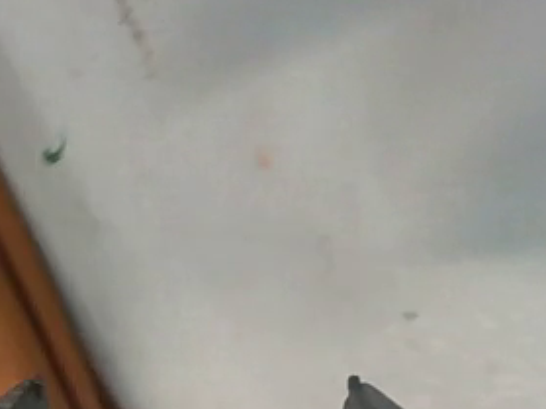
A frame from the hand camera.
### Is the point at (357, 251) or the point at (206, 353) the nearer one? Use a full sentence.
Of the point at (357, 251) and the point at (206, 353), the shallower in depth is the point at (357, 251).

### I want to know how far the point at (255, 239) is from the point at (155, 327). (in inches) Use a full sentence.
The actual distance between the point at (255, 239) and the point at (155, 327) is close to 2 inches.

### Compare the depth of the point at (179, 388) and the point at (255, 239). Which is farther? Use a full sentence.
Of the point at (179, 388) and the point at (255, 239), the one with the larger depth is the point at (179, 388).

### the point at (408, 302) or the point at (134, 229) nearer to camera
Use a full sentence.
The nearer to the camera, of the point at (408, 302) and the point at (134, 229), is the point at (408, 302).

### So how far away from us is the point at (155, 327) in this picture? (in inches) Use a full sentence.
The distance between the lens and the point at (155, 327) is 9 inches.

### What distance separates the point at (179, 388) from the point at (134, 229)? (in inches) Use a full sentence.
distance from the point at (179, 388) to the point at (134, 229) is roughly 2 inches

